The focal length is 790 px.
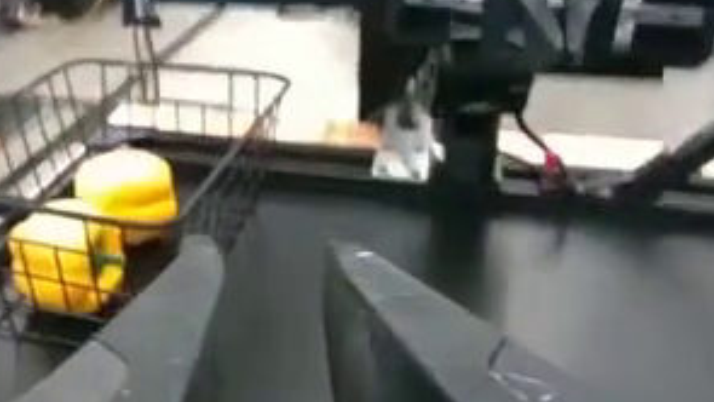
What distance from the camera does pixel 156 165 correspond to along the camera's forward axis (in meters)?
0.646

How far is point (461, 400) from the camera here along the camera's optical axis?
6.7cm

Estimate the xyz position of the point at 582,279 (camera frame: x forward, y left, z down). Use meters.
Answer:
(0.646, -0.167, 0.058)

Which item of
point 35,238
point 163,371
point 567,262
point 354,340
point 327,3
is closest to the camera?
point 163,371

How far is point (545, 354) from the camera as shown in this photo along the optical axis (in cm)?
56.1

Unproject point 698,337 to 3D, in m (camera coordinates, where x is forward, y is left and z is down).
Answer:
(0.590, -0.225, 0.091)

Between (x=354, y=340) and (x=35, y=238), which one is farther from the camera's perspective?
(x=35, y=238)

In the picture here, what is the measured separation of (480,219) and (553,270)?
9.1 centimetres

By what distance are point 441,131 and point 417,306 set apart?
66.2 cm

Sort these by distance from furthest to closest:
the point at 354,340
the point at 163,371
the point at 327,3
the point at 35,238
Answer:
the point at 327,3
the point at 35,238
the point at 354,340
the point at 163,371

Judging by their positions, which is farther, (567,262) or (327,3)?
(327,3)

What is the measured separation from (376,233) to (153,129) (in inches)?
11.64

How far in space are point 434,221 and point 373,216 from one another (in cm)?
5.2

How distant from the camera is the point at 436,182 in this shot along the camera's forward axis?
2.467 feet

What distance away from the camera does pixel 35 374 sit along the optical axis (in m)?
0.503

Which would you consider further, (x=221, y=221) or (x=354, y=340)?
(x=221, y=221)

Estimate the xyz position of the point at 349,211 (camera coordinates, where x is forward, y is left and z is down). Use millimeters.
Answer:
(723, 9, 9)

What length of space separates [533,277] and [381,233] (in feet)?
0.413

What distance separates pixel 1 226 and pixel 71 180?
0.096 meters

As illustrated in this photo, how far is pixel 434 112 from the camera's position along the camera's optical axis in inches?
28.40

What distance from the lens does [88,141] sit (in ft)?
2.646

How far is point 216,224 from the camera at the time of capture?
0.687m

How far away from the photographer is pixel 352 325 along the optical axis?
9.1 centimetres
